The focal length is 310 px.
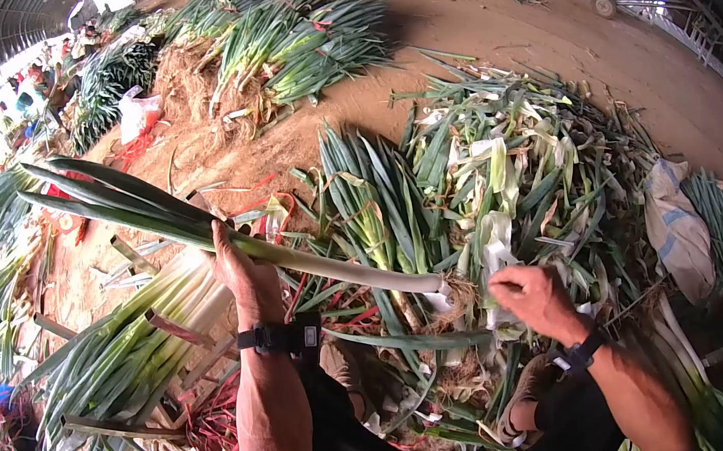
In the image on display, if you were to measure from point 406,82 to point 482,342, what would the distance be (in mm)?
1301

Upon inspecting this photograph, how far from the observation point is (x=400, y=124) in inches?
51.32

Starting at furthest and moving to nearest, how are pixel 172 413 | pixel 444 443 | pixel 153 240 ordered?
pixel 153 240 → pixel 172 413 → pixel 444 443

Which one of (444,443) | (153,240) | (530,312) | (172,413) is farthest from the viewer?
(153,240)

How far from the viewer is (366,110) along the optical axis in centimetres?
139.5

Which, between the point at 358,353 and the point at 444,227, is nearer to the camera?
the point at 358,353

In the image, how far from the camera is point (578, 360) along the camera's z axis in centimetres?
28.1

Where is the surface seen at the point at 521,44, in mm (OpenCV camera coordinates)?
(1177, -1367, 1813)

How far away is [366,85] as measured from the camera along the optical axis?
1496 mm

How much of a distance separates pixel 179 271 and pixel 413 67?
1.550 m

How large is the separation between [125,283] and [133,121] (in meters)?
1.109

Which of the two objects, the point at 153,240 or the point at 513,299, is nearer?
the point at 513,299

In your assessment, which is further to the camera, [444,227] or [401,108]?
[401,108]

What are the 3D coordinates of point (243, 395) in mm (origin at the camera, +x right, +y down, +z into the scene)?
(-138, 195, 303)

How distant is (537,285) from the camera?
12.89 inches

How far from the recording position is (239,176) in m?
1.246

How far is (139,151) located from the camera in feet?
4.898

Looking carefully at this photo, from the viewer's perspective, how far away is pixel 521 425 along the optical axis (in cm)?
54.5

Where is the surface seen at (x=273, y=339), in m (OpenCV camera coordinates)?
(-0.103, 0.131, 0.333)

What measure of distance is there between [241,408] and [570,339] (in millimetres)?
391

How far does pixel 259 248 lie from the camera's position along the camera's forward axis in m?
0.421

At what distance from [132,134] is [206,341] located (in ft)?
5.218

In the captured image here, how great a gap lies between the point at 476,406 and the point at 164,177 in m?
1.628
